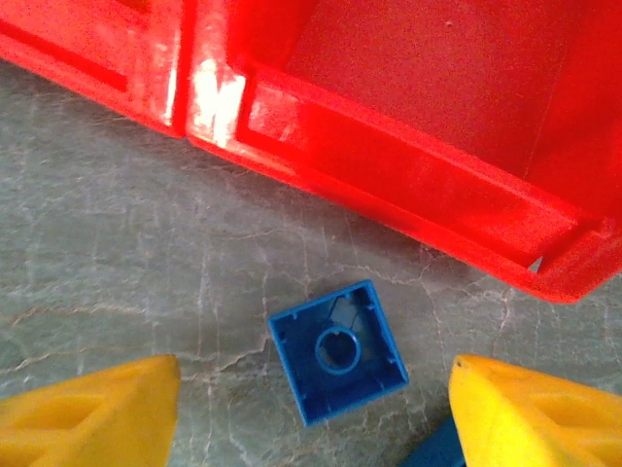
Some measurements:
Seen from the camera, which is farther off, the spot at pixel column 240, row 121 or the spot at pixel column 94, row 232?
Answer:
the spot at pixel column 94, row 232
What's the z-distance of the upturned blue brick at pixel column 337, row 352 from the camera?
Answer:
0.113 meters
Depth estimate for the spot at pixel column 551, row 78, please.
Answer:
0.147 meters
How far away from the viewer does the spot at pixel column 234, row 302 sit?
Answer:
0.129 meters
Is the spot at pixel column 196, row 358 more than 0.3 meters from where the picture was taken?
Answer:
no
Say the depth of the spot at pixel column 594, row 29.
Answer:
0.137 meters
How far back from the lens is the spot at pixel column 103, row 222?
Answer:
0.130 meters
